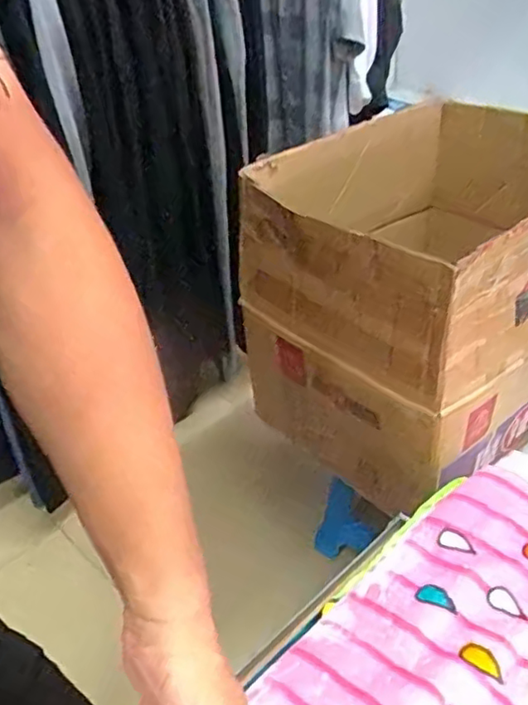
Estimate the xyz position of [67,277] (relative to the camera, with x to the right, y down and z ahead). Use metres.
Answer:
(-0.098, -0.037, 0.323)

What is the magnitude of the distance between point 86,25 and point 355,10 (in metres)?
0.630

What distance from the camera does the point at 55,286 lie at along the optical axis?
32.2 cm

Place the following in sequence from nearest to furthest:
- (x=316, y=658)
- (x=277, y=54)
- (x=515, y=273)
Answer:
(x=316, y=658) < (x=515, y=273) < (x=277, y=54)

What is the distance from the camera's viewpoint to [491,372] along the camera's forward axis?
0.805 m

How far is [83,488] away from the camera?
0.350 meters

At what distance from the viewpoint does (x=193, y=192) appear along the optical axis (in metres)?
1.518

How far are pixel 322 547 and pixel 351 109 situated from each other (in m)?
1.129

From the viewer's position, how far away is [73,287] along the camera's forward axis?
0.325m

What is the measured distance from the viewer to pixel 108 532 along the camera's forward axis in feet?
1.136

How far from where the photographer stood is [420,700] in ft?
1.786

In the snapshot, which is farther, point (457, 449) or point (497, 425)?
point (497, 425)

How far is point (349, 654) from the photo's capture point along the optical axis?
23.85 inches

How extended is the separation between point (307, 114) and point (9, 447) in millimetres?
1183

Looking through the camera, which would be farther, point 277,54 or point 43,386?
point 277,54

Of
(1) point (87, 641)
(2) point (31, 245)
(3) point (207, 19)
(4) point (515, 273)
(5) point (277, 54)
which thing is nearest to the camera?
(2) point (31, 245)

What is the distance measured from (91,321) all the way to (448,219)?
1075mm

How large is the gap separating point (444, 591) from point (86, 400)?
478mm

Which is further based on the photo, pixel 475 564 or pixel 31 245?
pixel 475 564

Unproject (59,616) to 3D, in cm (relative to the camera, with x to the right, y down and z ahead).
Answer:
(-50.9, 65.7, 150.7)

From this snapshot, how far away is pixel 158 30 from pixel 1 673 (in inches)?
43.74

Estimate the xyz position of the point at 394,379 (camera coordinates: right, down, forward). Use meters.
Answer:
(0.175, 0.036, 0.812)

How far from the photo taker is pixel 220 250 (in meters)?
1.585
